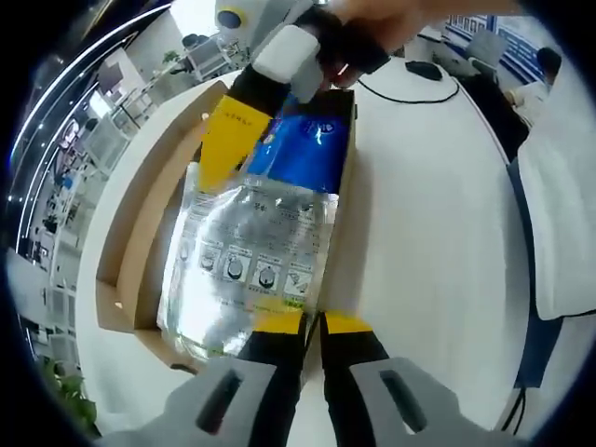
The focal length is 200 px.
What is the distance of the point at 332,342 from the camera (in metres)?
0.076

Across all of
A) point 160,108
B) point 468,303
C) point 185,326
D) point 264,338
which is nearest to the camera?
point 264,338

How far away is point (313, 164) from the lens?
170mm

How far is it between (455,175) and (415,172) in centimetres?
6.4

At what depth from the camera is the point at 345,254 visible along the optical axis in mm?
194

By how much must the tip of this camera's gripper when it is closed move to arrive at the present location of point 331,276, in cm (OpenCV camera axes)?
(2.3, -0.1, 6.3)

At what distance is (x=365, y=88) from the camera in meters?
0.312

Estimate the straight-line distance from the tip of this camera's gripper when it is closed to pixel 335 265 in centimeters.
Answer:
7.3

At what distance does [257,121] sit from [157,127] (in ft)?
2.296

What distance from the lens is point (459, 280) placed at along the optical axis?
15.8 centimetres

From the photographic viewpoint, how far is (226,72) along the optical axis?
197.8 centimetres

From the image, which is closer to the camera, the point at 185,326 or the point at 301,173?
the point at 185,326

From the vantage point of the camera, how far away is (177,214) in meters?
0.161

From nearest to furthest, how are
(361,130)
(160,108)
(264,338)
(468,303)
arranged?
(264,338), (468,303), (361,130), (160,108)

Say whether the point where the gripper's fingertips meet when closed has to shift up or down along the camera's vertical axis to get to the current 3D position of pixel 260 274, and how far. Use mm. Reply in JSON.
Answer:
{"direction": "up", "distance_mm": 19}

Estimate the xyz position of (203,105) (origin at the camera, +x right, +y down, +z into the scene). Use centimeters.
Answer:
(-15.5, -17.3, 21.4)

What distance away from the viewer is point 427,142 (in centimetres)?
23.4

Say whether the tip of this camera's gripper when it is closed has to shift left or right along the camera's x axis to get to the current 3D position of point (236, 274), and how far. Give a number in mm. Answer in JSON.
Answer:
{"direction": "left", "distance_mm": 46}

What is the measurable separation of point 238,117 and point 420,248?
7.70 inches

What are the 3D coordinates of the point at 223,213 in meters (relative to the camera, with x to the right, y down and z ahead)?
(-0.060, -0.008, 0.126)

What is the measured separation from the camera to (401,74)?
0.332m

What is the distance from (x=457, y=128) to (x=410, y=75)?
0.212 m

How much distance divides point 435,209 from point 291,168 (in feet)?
0.545

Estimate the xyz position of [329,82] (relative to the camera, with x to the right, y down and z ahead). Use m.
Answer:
(0.015, -0.111, 0.123)

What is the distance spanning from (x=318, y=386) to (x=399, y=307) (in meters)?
0.112

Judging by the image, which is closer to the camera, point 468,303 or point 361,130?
point 468,303

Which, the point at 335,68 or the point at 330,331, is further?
the point at 335,68
